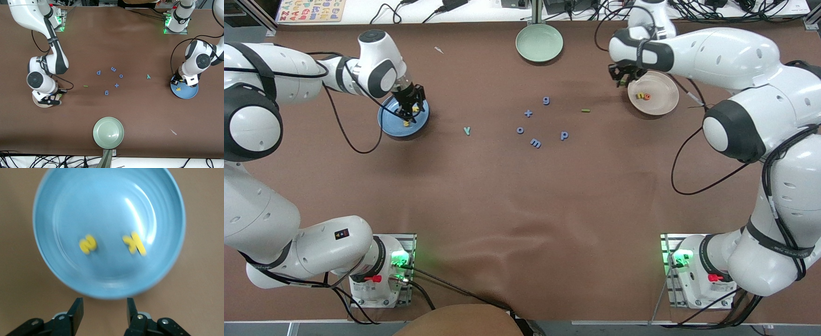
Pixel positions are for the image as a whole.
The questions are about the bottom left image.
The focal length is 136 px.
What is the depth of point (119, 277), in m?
0.20
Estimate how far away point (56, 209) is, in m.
0.19
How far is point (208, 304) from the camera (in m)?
0.20
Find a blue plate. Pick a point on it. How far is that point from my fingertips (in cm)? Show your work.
Where the fingertips would meet: pixel (104, 304), depth ≈ 16.4 cm
Blue plate: pixel (105, 202), depth ≈ 18.8 cm
Forward = object depth − fingertip depth = 18.8 − 16.4 = 2.4 cm
Right of the fingertips ≈ -0.1 cm
Down from the fingertips ≈ -13.3 cm
Straight-line distance = √(forward² + right² + down²) = √(2.4² + (-0.1)² + (-13.3)²) = 13.5 cm
